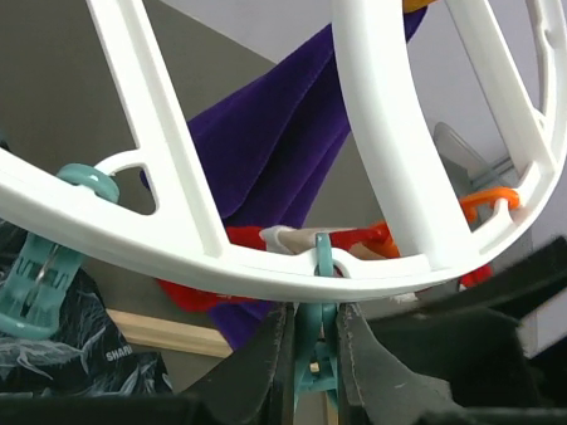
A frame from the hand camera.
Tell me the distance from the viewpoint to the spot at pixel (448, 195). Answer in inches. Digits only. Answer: 6.2
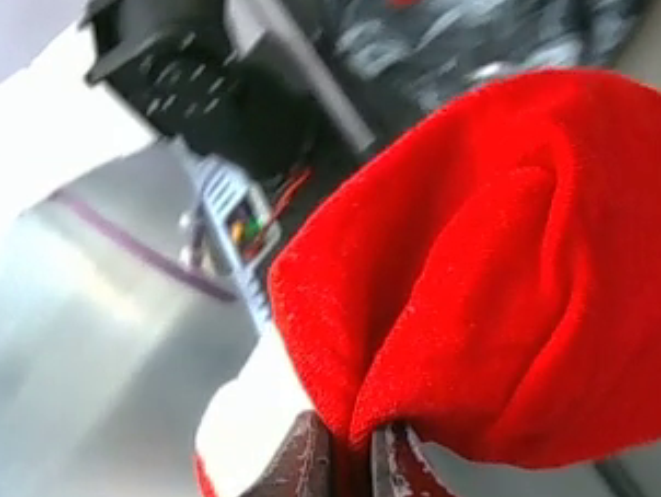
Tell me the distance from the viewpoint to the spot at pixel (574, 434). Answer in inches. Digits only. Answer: 5.4
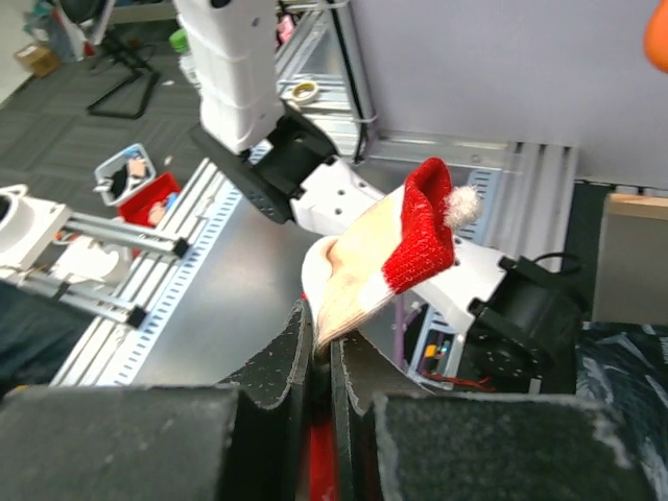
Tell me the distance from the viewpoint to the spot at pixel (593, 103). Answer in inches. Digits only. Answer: 19.4
